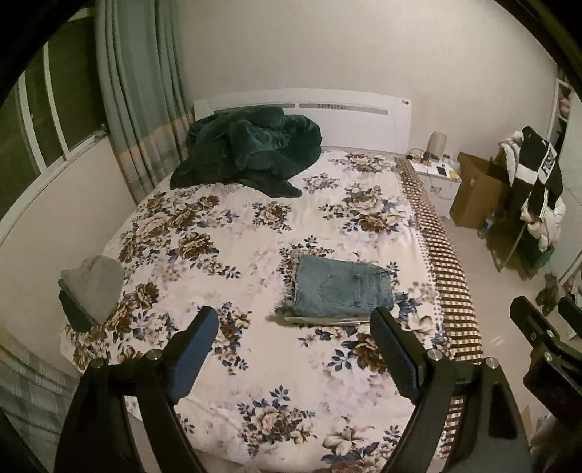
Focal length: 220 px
(1) Need depth of the dark green blanket at [251, 149] from the camera.
[a] 66.5 cm
[b] 126.0 cm
[c] 18.5 cm
[d] 35.0 cm
Solution: b
(2) Would the bed at [226, 255] be more than 200 cm from the camera in this shot?
[a] No
[b] Yes
Solution: a
(3) I'd like to know the distance between the pants at [344, 289] and the bed at [226, 255].
[a] 12.4 cm
[b] 107.3 cm
[c] 25.5 cm
[d] 52.3 cm
Solution: d
(4) Say the depth of pixel [154, 323].
[a] 106.1 cm
[b] 71.1 cm
Solution: b
(5) What's the depth of pixel [434, 225] in this frame?
[a] 50.9 cm
[b] 100.9 cm
Solution: b
(6) Kindly provide the distance between the headboard at [302, 106] and the dark green blanket at [251, 149].
[a] 150.4 cm
[b] 80.2 cm
[c] 282.1 cm
[d] 42.7 cm
Solution: b
(7) Say whether the pants at [344, 289] is located less than 53 cm from the camera that shot this.
[a] No
[b] Yes
Solution: a
(8) If I'm looking through this camera, how far away is pixel [435, 303]?
[a] 147.9 cm
[b] 70.4 cm
[c] 33.5 cm
[d] 310.8 cm
Solution: b
